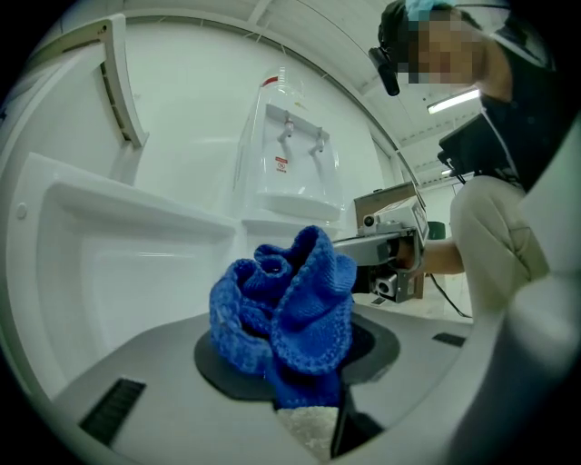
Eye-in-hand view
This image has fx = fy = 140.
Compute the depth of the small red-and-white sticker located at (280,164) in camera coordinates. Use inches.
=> 12.9 in.
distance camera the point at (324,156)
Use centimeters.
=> Roughly 42.3 cm.
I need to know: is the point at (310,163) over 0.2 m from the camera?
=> yes
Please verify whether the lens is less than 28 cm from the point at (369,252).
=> yes
